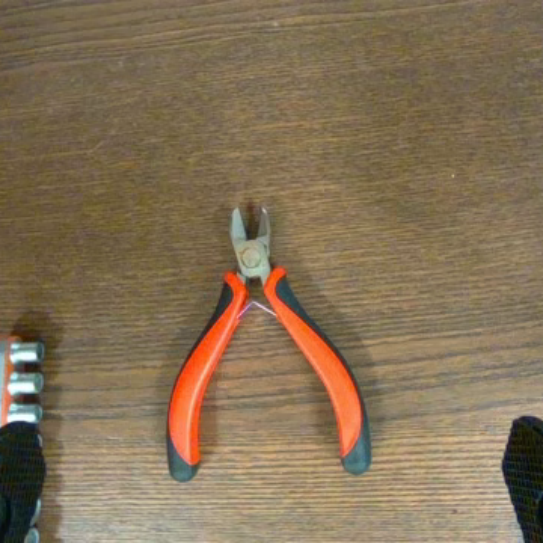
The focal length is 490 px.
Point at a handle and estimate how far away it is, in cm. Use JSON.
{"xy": [328, 362], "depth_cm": 18.1}
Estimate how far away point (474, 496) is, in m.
0.180
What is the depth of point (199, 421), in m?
0.197
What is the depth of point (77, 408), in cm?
20.4
